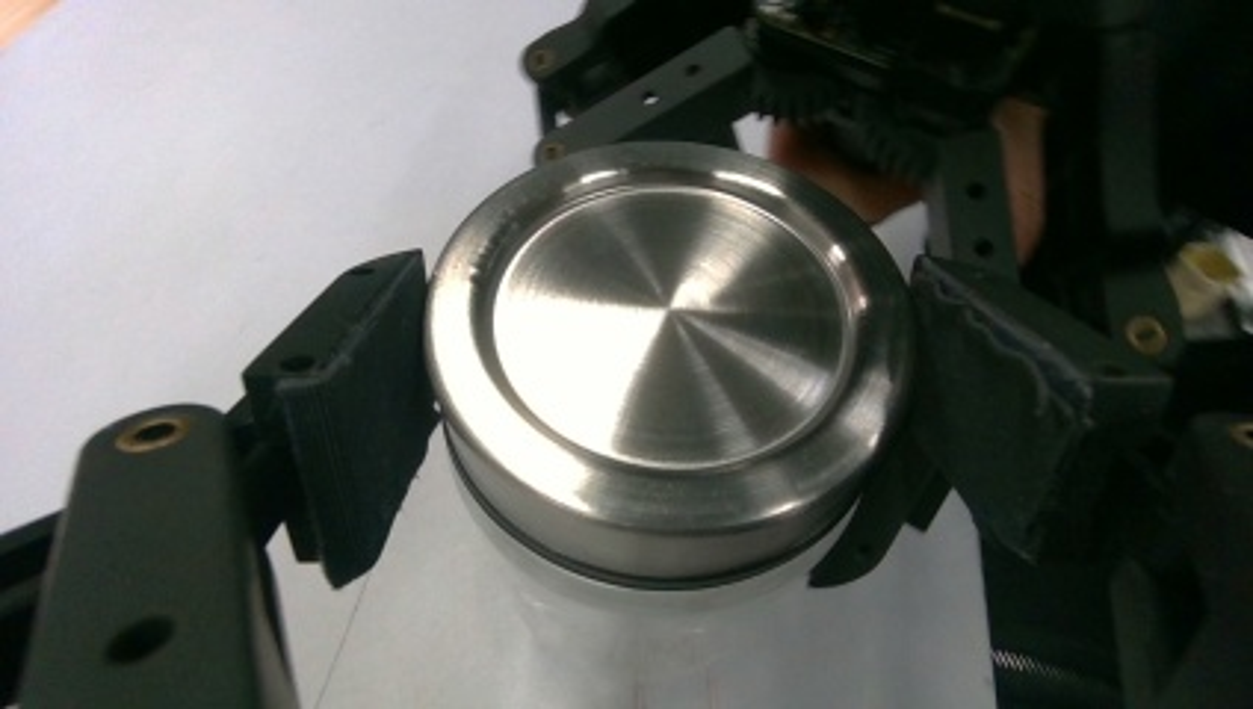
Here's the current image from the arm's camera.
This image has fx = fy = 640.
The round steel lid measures 65 mm across.
